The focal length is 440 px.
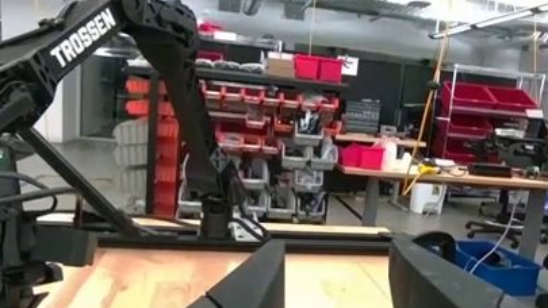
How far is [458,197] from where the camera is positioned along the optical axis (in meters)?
4.929

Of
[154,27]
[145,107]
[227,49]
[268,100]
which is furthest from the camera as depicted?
[227,49]

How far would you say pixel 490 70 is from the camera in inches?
197.25

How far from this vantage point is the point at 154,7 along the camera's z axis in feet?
1.802

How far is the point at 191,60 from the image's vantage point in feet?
2.016

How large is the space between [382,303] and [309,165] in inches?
67.96

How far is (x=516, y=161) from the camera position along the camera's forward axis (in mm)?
3055

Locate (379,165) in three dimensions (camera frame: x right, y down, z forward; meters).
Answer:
(0.584, 0.065, 2.397)

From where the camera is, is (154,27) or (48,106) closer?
(48,106)

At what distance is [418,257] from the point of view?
0.296 ft

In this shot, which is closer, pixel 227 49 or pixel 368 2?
pixel 227 49

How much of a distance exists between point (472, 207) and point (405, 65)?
5.822 ft

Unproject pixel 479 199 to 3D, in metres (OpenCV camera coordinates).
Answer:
(2.358, 0.520, 4.887)

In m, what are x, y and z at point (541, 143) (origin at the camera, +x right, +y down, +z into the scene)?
(1.961, -0.075, 3.115)

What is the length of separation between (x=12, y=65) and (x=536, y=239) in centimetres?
325.3

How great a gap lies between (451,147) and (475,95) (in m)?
1.120

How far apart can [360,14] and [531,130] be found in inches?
91.10

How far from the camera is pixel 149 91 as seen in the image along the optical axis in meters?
2.559

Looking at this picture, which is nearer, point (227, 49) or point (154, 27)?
point (154, 27)

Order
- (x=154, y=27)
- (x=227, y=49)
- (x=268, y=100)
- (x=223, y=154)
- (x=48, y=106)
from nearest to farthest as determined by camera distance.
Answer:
(x=48, y=106) < (x=154, y=27) < (x=223, y=154) < (x=268, y=100) < (x=227, y=49)

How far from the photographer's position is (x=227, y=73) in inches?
90.06

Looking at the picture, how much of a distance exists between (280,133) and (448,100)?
2912mm

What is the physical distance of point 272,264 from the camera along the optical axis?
88 mm
